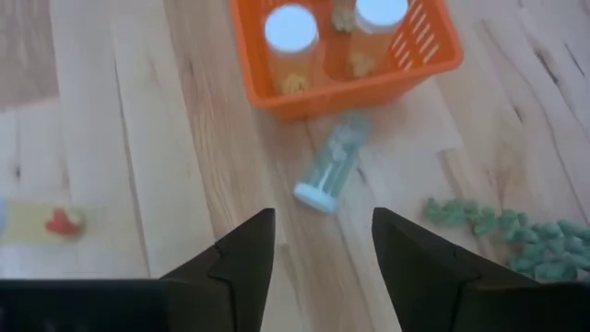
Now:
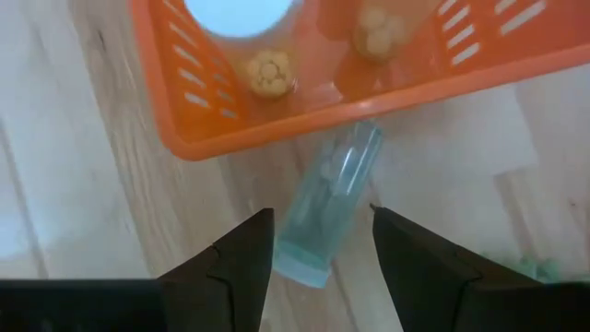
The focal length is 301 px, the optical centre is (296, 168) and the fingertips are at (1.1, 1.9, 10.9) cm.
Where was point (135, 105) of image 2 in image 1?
[208, 105]
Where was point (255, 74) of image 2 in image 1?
[287, 86]
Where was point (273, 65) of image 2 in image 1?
[297, 83]
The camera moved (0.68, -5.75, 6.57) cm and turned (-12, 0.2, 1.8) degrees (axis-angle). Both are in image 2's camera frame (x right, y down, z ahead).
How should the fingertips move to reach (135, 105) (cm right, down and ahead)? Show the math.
In image 1: (208, 105)
Lens distortion: small
Corrected for the turn = (208, 105) rotated by (12, -0.2, -1.8) degrees = (198, 38)
Shift in y = 38 - 105 = -67 px
Pixels from centre = 38 - 168 = -130 px
Depth = (focal length * move down - pixels from centre * move ahead) / shift = (301 * (-5.75) - (-130) * 6.57) / (-67) = (-1730.75 - (-854.1)) / (-67) = -876.65 / (-67) = 13.1 cm
Right of the camera = (x - centre x) * depth / focal length = (135 - 296) * 13.1 / 301 = -7.0 cm
Down from the camera = (y - centre y) * depth / focal length = (105 - 168) * 13.1 / 301 = -2.7 cm
From the fingertips = (right, down, depth) - fingertips = (-7.0, -2.7, 13.1) - (1.1, 1.9, 10.9) = (-8.1, -4.6, 2.2) cm
Is that point where the fingertips would close? no
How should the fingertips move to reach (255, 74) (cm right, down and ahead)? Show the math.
In image 1: (287, 86)
Lens distortion: small
Corrected for the turn = (287, 86) rotated by (12, -0.2, -1.8) degrees = (281, 13)
Shift in y = 13 - 74 = -61 px
Pixels from centre = 13 - 168 = -155 px
Depth = (focal length * move down - pixels from centre * move ahead) / shift = (301 * (-5.75) - (-155) * 6.57) / (-61) = (-1730.75 - (-1018.35)) / (-61) = -712.4 / (-61) = 11.7 cm
Right of the camera = (x - centre x) * depth / focal length = (255 - 296) * 11.7 / 301 = -1.6 cm
Down from the camera = (y - centre y) * depth / focal length = (74 - 168) * 11.7 / 301 = -3.7 cm
From the fingertips = (right, down, depth) - fingertips = (-1.6, -3.7, 11.7) - (1.1, 1.9, 10.9) = (-2.7, -5.6, 0.8) cm
Is that point where the fingertips would close? no
